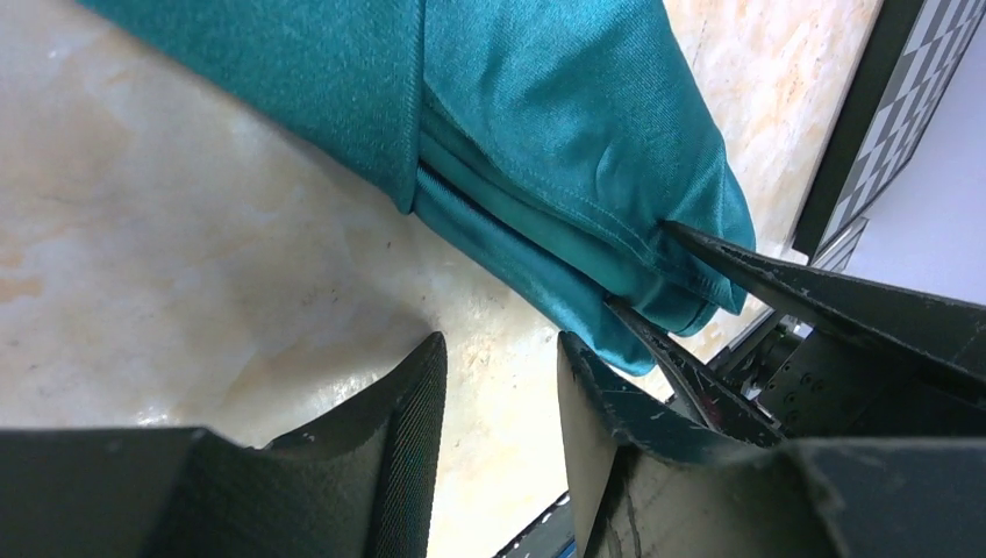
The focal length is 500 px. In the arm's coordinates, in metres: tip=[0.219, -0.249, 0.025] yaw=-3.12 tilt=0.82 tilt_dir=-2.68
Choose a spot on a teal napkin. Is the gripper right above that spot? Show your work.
Teal napkin: pixel (512, 109)
Spot straight below the gripper: (468, 322)
Error right in the image: about 0.012 m
Error up in the image: about 0.064 m
Image right, in the arm's axes = (cos(yaw), sin(yaw)) = (cos(-3.12), sin(-3.12)) = (-1.000, -0.022)
Image up, in the arm's axes = (-sin(yaw), cos(yaw)) = (0.022, -1.000)
Move = error right * image right + error up * image up = 0.012 * (-1.000, -0.022) + 0.064 * (0.022, -1.000) = (-0.011, -0.064) m
Target = tip + move = (0.219, -0.249) + (-0.011, -0.064) = (0.208, -0.313) m
Length of the move = sqrt((-0.011)^2 + (-0.064)^2) = 0.065 m
Lined up (within 0.02 m)? 0.065 >= 0.02, so no
